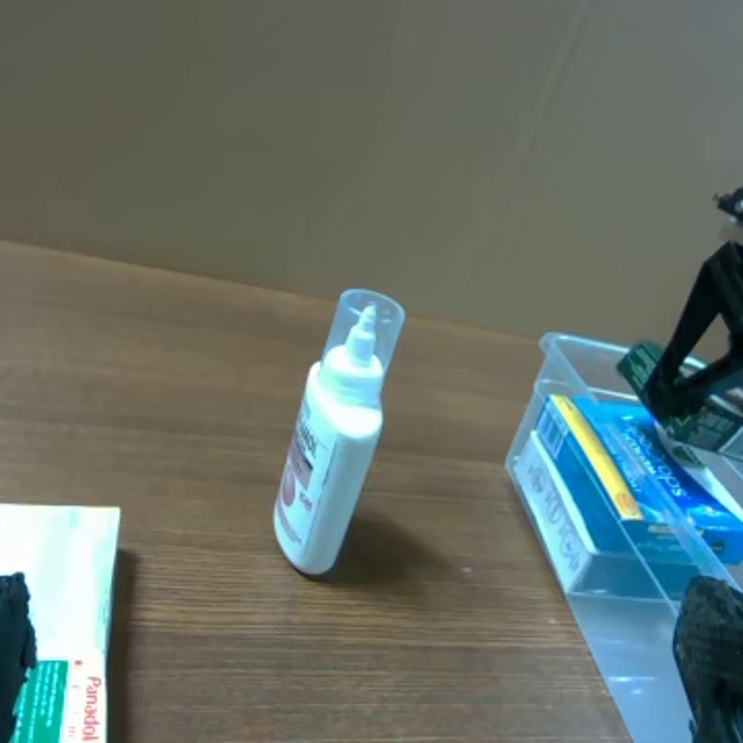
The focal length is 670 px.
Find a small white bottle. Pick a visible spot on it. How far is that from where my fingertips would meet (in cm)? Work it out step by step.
Where the fingertips would meet: at (353, 610), depth ≈ 9.5 cm
Small white bottle: at (341, 420), depth ≈ 28.8 cm
Forward = object depth − fingertip depth = 28.8 − 9.5 = 19.3 cm
Right of the fingertips ≈ -0.7 cm
Down from the fingertips ≈ -1.4 cm
Straight-line distance = √(forward² + right² + down²) = √(19.3² + (-0.7)² + (-1.4)²) = 19.4 cm
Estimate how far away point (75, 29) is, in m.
0.48
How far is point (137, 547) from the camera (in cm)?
31.7
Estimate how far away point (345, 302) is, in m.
0.29
